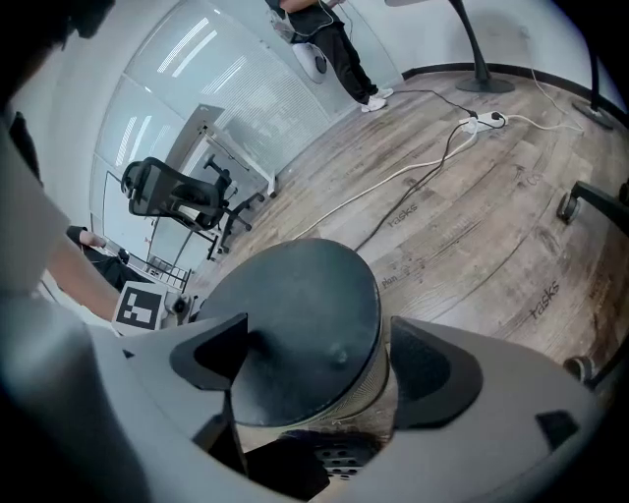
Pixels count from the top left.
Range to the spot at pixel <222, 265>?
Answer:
around 121.0 cm
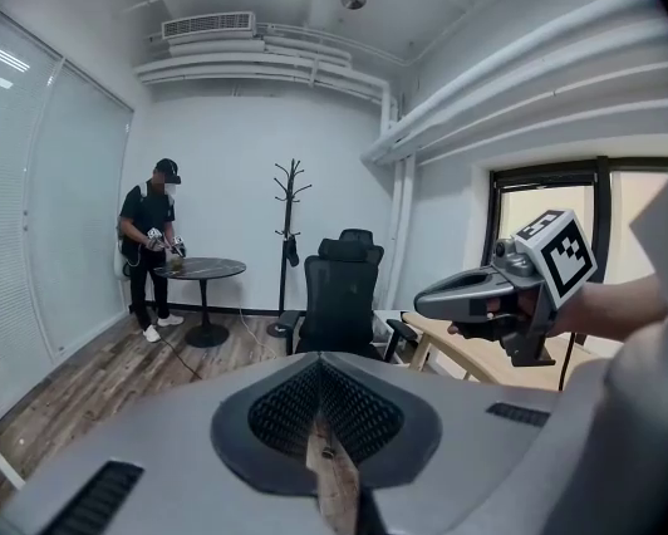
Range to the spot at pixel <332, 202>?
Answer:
around 215.4 cm
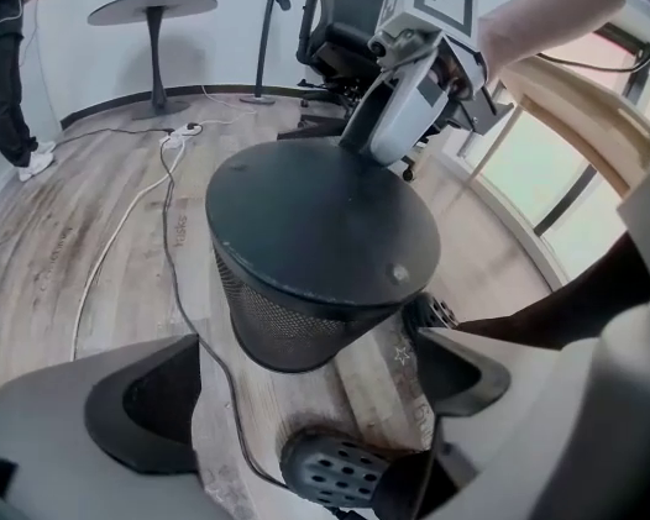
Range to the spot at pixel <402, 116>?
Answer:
around 10.0 cm
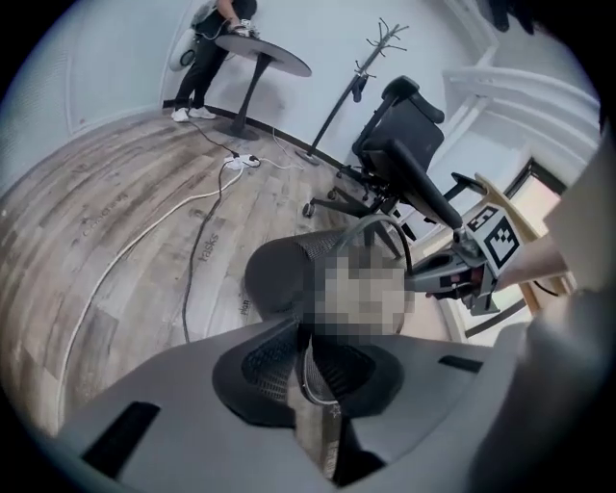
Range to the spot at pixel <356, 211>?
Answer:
around 74.1 cm
